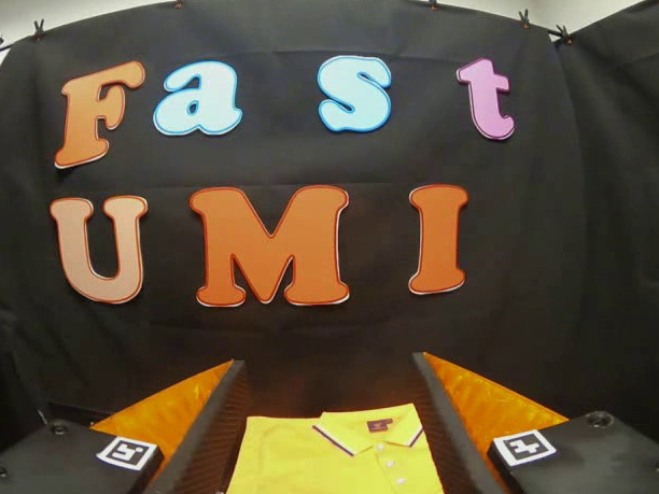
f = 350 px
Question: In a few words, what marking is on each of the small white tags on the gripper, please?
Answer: A black square marker pattern

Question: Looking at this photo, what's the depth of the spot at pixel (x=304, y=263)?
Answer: 0.835 m.

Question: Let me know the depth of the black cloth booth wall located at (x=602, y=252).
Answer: 0.828 m.

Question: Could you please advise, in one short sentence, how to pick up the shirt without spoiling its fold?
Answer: Please support it from underneath and lift it slowly, keeping it level.

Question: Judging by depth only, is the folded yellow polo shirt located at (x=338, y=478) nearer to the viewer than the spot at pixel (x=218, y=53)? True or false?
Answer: True.

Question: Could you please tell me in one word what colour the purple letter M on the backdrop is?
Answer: Orange

